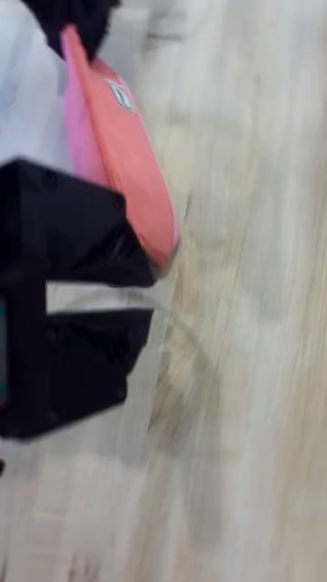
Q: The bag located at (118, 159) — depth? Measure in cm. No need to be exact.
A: ~29 centimeters.
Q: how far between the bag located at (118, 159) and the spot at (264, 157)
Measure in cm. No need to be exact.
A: ~18 centimeters.
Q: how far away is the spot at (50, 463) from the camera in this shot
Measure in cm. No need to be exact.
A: ~32 centimeters.
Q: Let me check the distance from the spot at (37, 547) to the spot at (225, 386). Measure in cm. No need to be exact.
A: ~23 centimeters.
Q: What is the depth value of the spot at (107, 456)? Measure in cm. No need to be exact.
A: ~32 centimeters.
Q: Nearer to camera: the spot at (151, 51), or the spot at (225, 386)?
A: The spot at (225, 386).
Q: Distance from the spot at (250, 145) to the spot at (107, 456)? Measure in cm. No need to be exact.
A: ~36 centimeters.
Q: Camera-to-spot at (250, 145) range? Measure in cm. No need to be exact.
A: ~38 centimeters.
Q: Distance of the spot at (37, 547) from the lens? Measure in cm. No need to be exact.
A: ~30 centimeters.
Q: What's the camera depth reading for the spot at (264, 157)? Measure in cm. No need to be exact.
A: ~37 centimeters.
